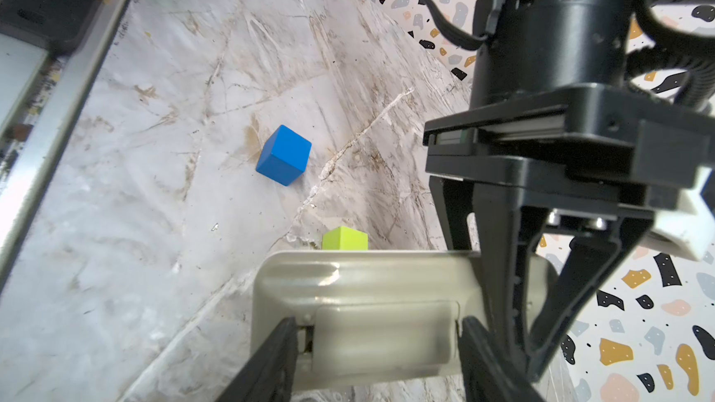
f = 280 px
**Would moving right or moving left take the gripper away from the green cube at <345, 238>?
Options: right | left**
right

**Does the gripper move toward the blue cube at <283, 155> when it travels right?
Options: Yes | No**
No

**In the wrist camera image, which vertical direction is the green cube at <345, 238> from the blue cube at <283, 155>? Reply with down or up.
Options: up | down**
down

